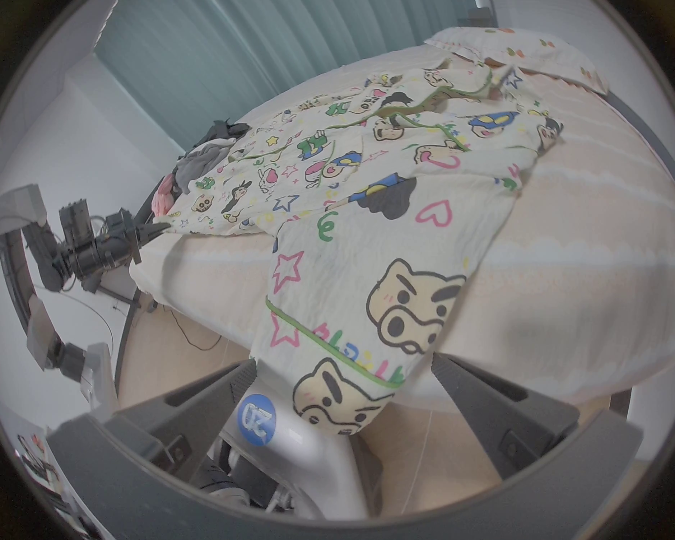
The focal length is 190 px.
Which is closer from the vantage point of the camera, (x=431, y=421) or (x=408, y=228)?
(x=408, y=228)

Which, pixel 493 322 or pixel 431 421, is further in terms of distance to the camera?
pixel 431 421

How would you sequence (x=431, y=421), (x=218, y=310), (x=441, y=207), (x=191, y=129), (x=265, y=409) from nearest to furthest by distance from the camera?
(x=441, y=207) < (x=218, y=310) < (x=265, y=409) < (x=431, y=421) < (x=191, y=129)

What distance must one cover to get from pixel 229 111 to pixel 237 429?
2257mm

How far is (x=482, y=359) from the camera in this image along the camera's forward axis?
0.241 ft

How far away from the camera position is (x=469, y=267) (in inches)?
3.17

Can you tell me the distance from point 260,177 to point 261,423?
40.4 cm

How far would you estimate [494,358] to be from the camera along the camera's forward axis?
7.0 centimetres

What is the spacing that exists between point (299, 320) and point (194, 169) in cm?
71.1

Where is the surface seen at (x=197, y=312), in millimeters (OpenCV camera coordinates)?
(-176, 54, 197)

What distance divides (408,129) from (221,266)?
0.784 ft

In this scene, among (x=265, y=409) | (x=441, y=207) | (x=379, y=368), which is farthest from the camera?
(x=265, y=409)

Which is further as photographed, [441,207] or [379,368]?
[441,207]

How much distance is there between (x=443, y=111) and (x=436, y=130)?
2.33 inches

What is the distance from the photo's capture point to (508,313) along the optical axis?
0.239ft

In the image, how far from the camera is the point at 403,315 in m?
0.078

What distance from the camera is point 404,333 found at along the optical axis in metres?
0.075

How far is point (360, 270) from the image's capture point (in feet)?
0.320

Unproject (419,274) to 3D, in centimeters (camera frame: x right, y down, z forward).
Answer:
(3.9, 0.2, 8.4)

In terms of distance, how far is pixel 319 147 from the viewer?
0.697 ft

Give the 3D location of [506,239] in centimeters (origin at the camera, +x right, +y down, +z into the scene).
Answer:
(9.6, -1.7, 8.2)

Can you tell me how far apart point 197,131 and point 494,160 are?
2.638 meters

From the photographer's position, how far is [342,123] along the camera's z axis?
0.720ft
